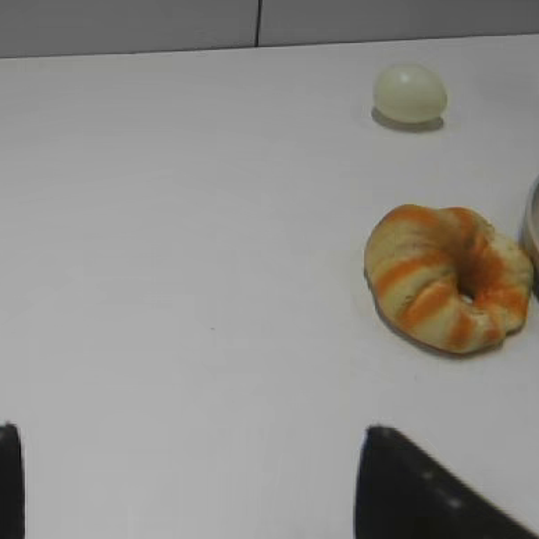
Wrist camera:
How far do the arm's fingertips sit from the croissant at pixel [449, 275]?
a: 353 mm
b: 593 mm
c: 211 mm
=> a: 353 mm
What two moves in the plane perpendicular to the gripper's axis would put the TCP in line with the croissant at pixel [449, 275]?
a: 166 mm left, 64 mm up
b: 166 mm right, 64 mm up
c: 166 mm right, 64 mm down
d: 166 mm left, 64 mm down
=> c: 166 mm right, 64 mm down
